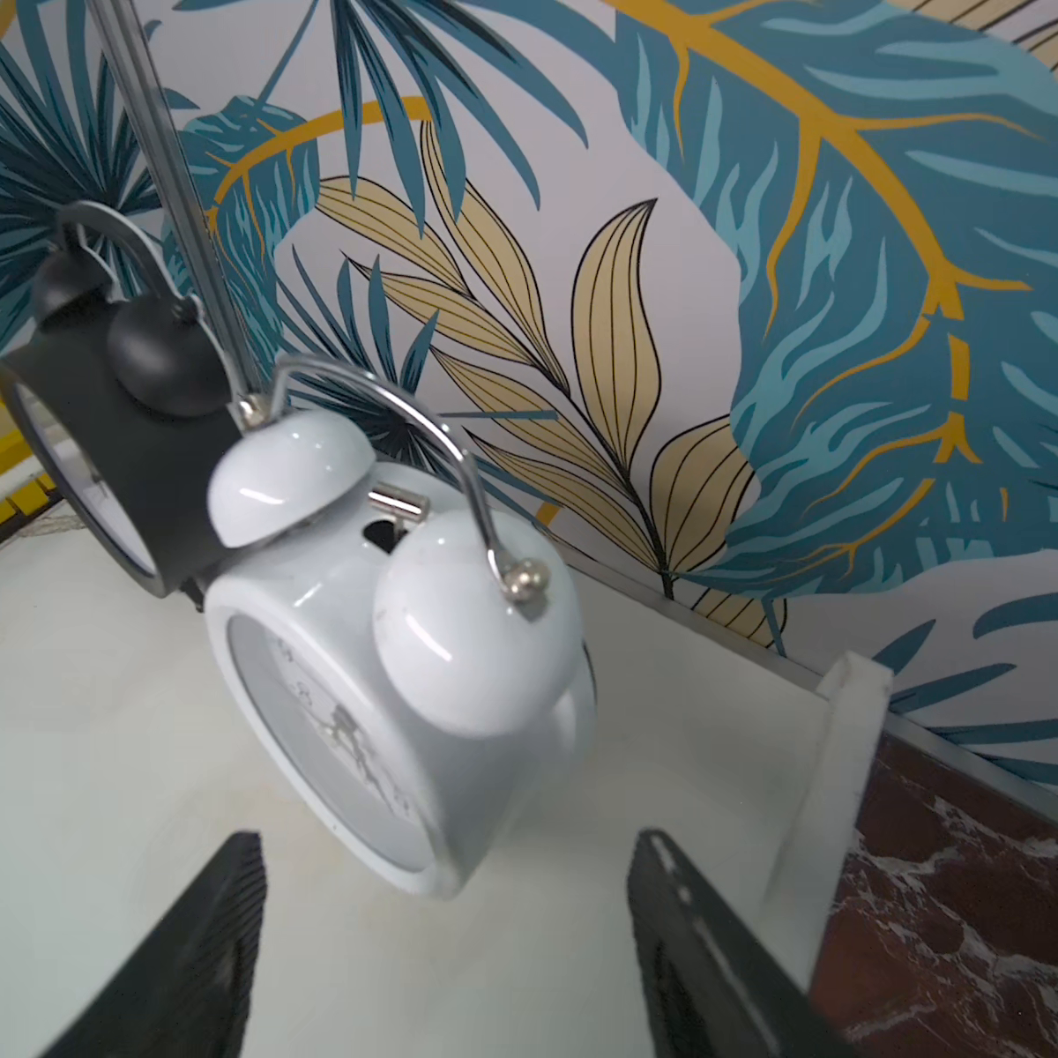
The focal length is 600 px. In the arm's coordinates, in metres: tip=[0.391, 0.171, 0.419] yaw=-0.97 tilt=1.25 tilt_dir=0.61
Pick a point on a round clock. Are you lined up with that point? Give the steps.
Round clock: pixel (395, 611)
Spot straight below the gripper: (456, 963)
Error right in the picture ≈ -0.007 m
Error up in the picture ≈ 0.027 m
Picture right, in the arm's axes = (cos(yaw), sin(yaw)) = (cos(-0.97), sin(-0.97)) = (0.565, -0.825)
Picture up, in the arm's axes = (-sin(yaw), cos(yaw)) = (0.825, 0.565)
Move = error right × picture right + error up × picture up = -0.007 × (0.565, -0.825) + 0.027 × (0.825, 0.565) = (0.018, 0.021) m
Goal = tip + move = (0.391, 0.171) + (0.018, 0.021) = (0.409, 0.192) m
Distance to move = √(0.018² + 0.021²) = 0.028 m
Lined up (within 0.02 m)? 0.028 ≥ 0.02, so no
